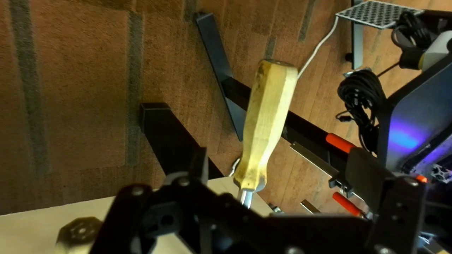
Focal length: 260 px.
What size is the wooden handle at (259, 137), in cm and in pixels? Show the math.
Actual size ≈ 12.2 cm
Edges: (246, 190), (280, 61)
Size in the image = √((280 − 246)² + (190 − 61)²) = 133 px
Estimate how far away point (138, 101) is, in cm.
103.1
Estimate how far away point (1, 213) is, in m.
0.970
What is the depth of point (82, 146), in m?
1.003
